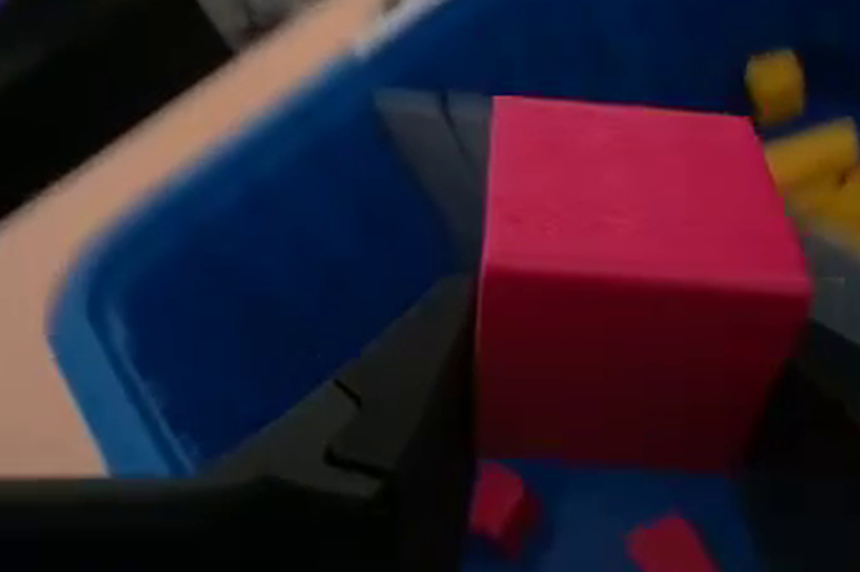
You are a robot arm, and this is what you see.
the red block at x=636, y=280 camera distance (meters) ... 0.08
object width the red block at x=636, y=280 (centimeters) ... 3
